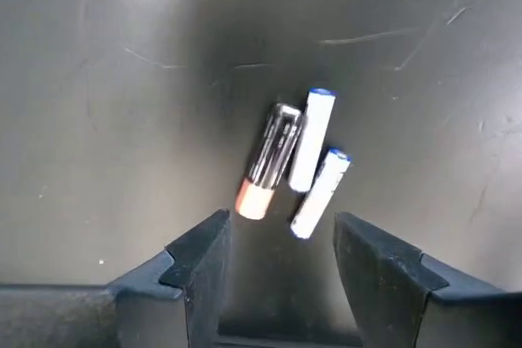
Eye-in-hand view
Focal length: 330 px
<question>Determine whether the gripper, moving straight ahead, would miss the white battery at pixel column 336, row 163 by more than 5 centimetres. Is it so? (Y/N)</question>
<answer>N</answer>
<question>Would a 7 centimetres advance along the gripper axis move the fingertips beyond the level of the white battery at pixel column 336, row 163? (Y/N)</question>
<answer>Y</answer>
<question>Looking through the camera, how would the dark copper-tipped battery at pixel column 285, row 122 have to move, left/right, up/down and forward/back, to end up at the white battery at pixel column 336, row 163? In cm, please.</question>
<answer>right: 2.2; down: 1.6; forward: 0.6</answer>
